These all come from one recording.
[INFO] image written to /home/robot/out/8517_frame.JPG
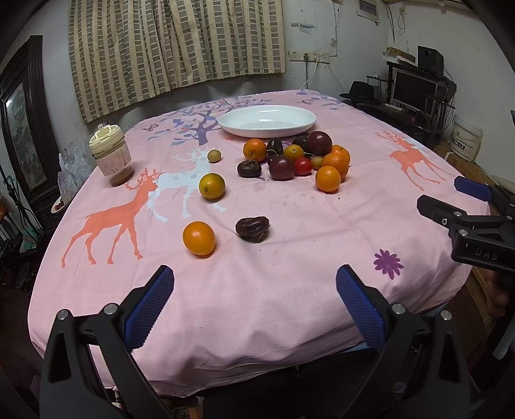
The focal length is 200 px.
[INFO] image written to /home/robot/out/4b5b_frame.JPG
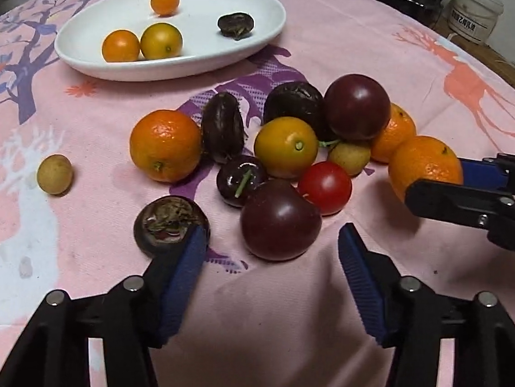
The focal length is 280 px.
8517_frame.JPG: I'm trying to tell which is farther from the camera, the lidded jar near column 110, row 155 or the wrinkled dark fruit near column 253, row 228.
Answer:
the lidded jar
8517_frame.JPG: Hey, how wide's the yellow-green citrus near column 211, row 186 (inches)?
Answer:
1.5 inches
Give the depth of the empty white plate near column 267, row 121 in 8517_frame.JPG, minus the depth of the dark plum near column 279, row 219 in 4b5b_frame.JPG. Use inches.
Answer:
15.9 inches
